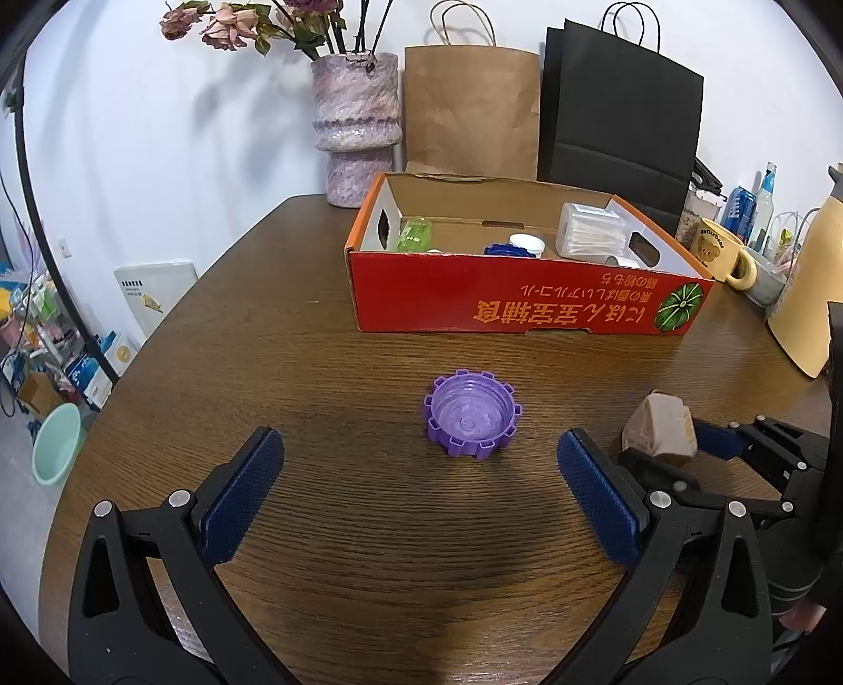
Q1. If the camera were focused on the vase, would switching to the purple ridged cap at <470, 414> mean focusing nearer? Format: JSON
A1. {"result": "yes"}

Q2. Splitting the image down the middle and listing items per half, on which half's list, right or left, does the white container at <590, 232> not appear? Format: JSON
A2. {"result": "left"}

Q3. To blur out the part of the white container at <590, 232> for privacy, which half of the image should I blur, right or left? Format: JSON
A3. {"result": "right"}

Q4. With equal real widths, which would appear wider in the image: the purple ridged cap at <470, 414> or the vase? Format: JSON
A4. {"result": "the purple ridged cap"}

